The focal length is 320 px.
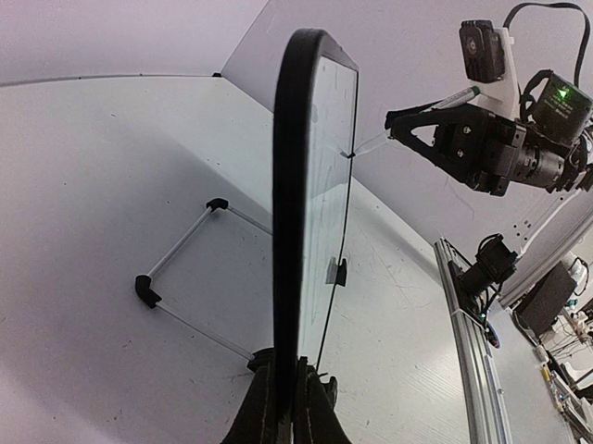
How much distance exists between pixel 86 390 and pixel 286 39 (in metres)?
0.808

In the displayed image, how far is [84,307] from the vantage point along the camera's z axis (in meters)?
0.171

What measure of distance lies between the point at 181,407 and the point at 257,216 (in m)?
0.244

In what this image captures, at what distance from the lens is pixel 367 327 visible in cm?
33.8

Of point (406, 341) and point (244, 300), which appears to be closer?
point (244, 300)

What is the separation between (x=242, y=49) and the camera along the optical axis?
75.9cm

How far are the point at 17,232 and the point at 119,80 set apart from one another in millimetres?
350

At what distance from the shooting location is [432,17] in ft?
1.938

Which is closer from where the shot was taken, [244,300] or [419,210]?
[244,300]

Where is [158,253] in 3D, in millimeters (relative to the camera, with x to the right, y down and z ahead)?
(-107, 31, 246)

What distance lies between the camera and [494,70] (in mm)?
202

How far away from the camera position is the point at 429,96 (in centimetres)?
66.5

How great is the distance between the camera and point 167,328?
0.200 metres

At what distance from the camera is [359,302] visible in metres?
0.368

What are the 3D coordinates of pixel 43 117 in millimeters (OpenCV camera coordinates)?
(-269, -108, 261)

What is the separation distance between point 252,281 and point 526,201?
75.5 centimetres

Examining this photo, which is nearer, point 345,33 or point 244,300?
point 244,300
